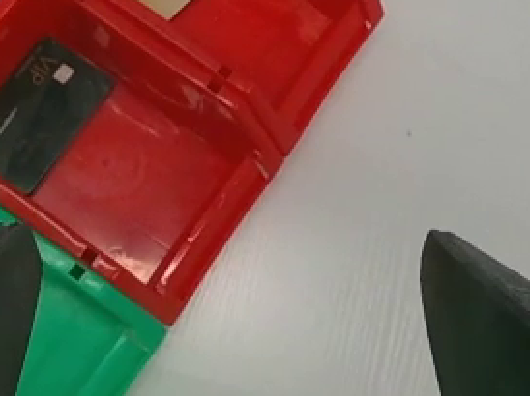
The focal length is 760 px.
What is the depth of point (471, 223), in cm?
49.9
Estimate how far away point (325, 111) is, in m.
0.506
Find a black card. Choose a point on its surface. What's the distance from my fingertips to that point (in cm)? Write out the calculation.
Where the fingertips would meet: pixel (221, 242), depth ≈ 15.0 cm
Black card: pixel (37, 111), depth ≈ 46.0 cm
Forward = object depth - fingertip depth = 46.0 - 15.0 = 31.0 cm
Right of the fingertips ≈ -12.1 cm
Down from the fingertips ≈ -4.6 cm
Straight-line distance = √(forward² + right² + down²) = √(31.0² + (-12.1)² + (-4.6)²) = 33.6 cm
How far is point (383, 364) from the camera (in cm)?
47.4
